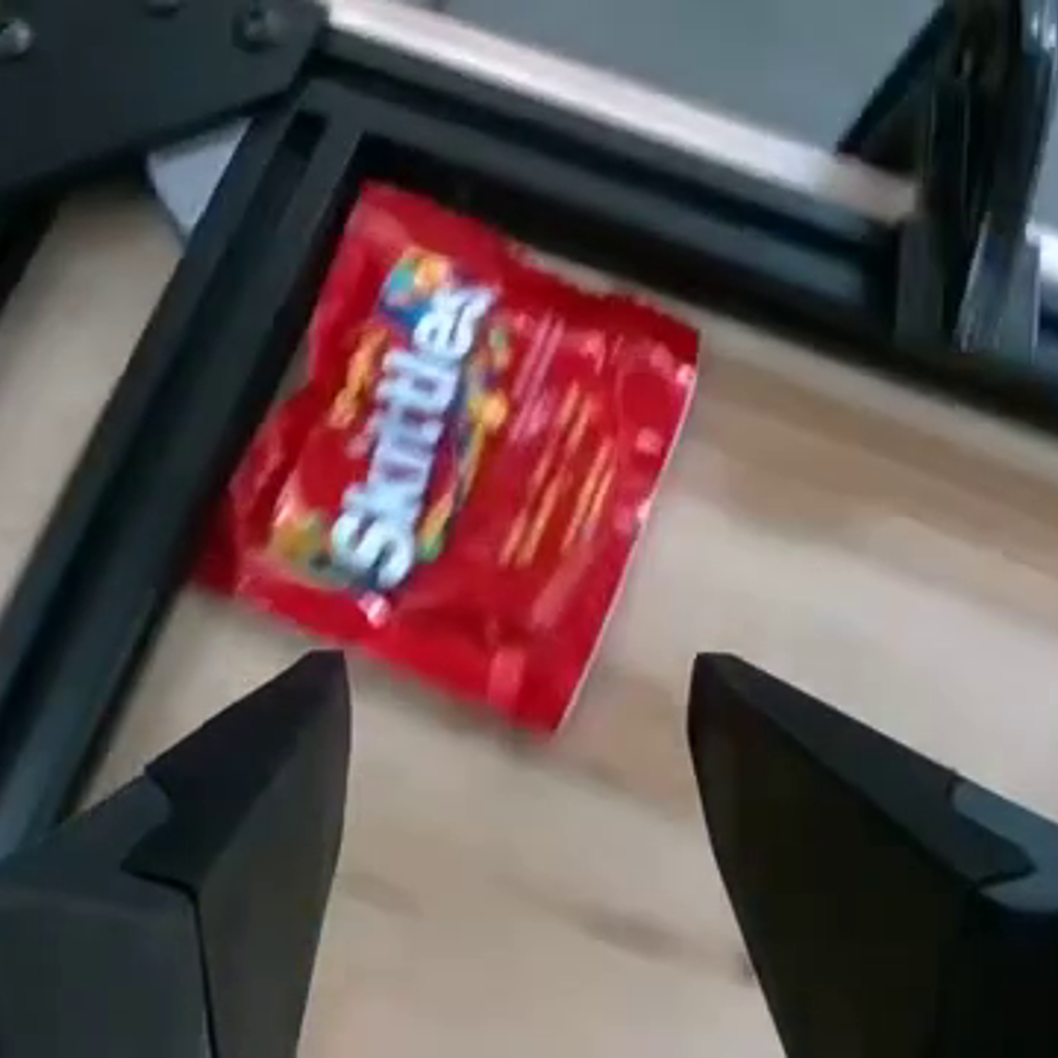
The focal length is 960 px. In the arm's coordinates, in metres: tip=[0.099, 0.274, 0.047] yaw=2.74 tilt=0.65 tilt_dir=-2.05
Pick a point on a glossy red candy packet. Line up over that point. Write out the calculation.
Glossy red candy packet: pixel (451, 456)
Spot straight below the gripper: (485, 748)
Error right in the picture ~ -0.006 m
Error up in the picture ~ 0.051 m
Picture right, in the arm's axes = (cos(yaw), sin(yaw)) = (cos(2.74), sin(2.74)) = (-0.920, 0.391)
Picture up, in the arm's axes = (-sin(yaw), cos(yaw)) = (-0.391, -0.920)
Move = error right * picture right + error up * picture up = -0.006 * (-0.920, 0.391) + 0.051 * (-0.391, -0.920) = (-0.014, -0.049) m
Goal = tip + move = (0.099, 0.274) + (-0.014, -0.049) = (0.085, 0.225) m
Distance to move = sqrt((-0.014)**2 + (-0.049)**2) = 0.051 m
Lined up before moving (within 0.02 m)? 0.051 >= 0.02, so no
